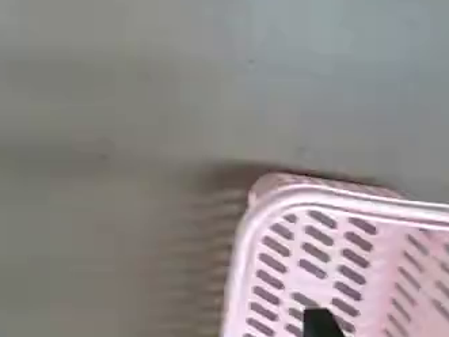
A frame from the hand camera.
By how much should the gripper move forward to bring its tips level with the pink basket at (371, 204) in cm? Round it. Format: JSON
Answer:
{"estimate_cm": 21}
Sideways adjustment for the pink basket at (371, 204) in cm? Round it. Format: JSON Use signs: + is right.
Answer:
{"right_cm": 14}
